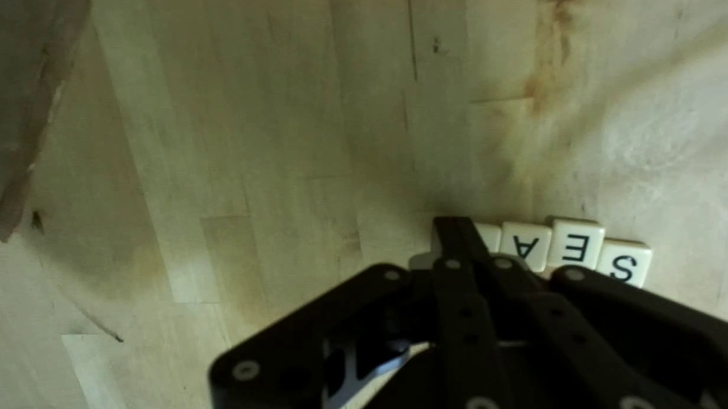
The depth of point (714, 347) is 9.1 centimetres.
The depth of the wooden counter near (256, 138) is 17.5 centimetres.
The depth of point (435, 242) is 15.5 centimetres.
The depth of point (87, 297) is 21.6 centimetres.
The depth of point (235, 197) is 18.5 centimetres.
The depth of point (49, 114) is 18.4 centimetres.
